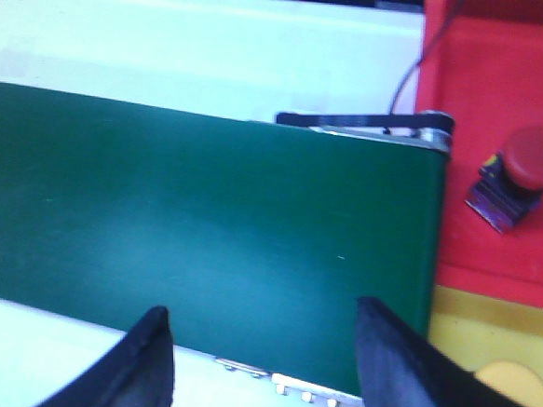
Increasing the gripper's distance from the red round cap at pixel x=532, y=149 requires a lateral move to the left.
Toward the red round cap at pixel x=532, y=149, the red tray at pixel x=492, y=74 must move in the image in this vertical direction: down.
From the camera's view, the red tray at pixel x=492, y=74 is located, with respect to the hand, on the right.
